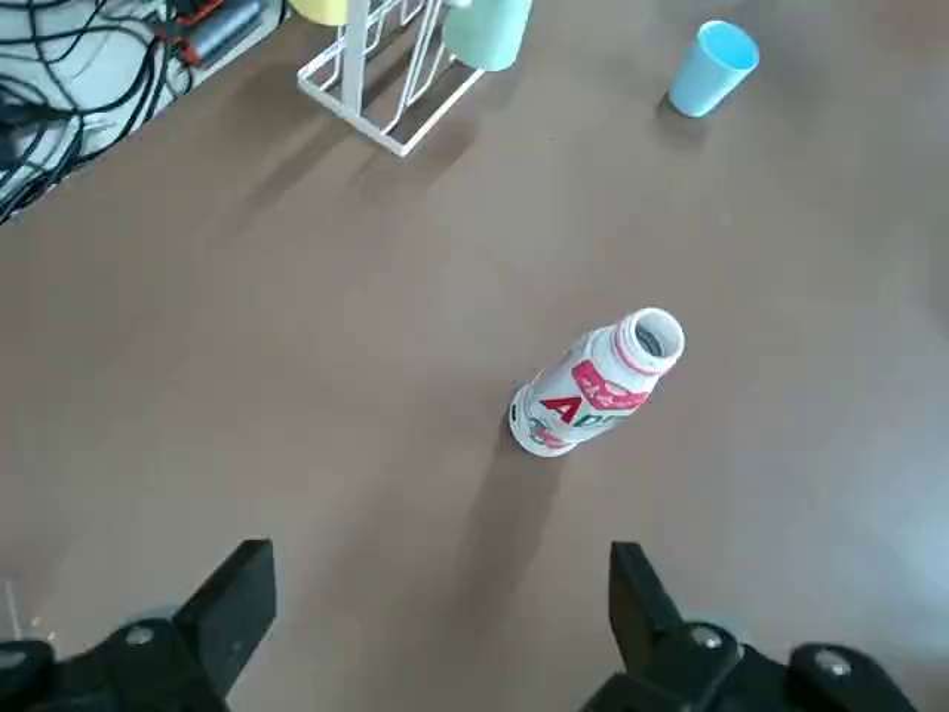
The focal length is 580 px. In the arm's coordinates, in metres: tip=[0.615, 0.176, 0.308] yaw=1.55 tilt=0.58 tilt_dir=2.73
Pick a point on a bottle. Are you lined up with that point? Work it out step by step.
Bottle: pixel (595, 387)
Where the gripper would land: (373, 587)
Gap right in the image ≈ 0.124 m
Gap up in the image ≈ 0.119 m
Image right, in the arm's axes = (cos(yaw), sin(yaw)) = (cos(1.55), sin(1.55)) = (0.021, 1.000)
Image up, in the arm's axes = (-sin(yaw), cos(yaw)) = (-1.000, 0.021)
Move = gap right × image right + gap up × image up = 0.124 × (0.021, 1.000) + 0.119 × (-1.000, 0.021) = (-0.116, 0.126) m
Target = tip + move = (0.615, 0.176) + (-0.116, 0.126) = (0.499, 0.302) m
Length of the move = √((-0.116)² + 0.126²) = 0.171 m
Lined up (within 0.02 m)? 0.171 ≥ 0.02, so no
